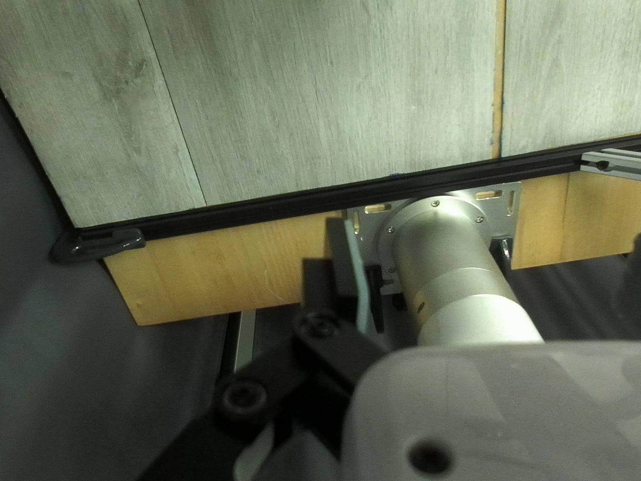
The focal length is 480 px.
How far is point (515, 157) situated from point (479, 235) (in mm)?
89

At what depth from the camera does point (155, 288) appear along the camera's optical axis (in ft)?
1.91

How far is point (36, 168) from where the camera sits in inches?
19.64

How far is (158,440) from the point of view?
574 millimetres

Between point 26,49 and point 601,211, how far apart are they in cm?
61.0

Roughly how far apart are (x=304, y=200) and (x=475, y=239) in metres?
0.18

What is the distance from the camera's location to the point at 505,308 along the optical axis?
39.0 centimetres

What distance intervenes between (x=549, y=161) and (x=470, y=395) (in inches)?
19.08

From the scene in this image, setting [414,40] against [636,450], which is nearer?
[636,450]

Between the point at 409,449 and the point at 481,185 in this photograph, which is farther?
the point at 481,185

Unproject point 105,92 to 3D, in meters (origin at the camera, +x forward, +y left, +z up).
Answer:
(0.452, 0.207, 0.143)

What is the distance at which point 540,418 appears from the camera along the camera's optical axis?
0.07 metres

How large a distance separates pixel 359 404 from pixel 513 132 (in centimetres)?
47.5

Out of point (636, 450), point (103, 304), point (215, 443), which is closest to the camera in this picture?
point (636, 450)

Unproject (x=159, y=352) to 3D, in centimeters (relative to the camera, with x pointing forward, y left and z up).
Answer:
(63.5, 21.7, -15.0)

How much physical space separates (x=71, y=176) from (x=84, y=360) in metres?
0.20

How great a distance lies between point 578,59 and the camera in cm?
45.5

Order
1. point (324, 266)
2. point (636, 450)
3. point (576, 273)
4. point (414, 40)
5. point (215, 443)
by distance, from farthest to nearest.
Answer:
point (576, 273) → point (414, 40) → point (324, 266) → point (215, 443) → point (636, 450)

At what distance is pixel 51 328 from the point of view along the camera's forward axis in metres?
0.47

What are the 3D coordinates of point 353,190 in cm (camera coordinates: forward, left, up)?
(50.9, -3.4, 5.2)

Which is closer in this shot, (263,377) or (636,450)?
(636,450)

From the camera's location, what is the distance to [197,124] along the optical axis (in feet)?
1.55

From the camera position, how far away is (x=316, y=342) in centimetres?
10.1
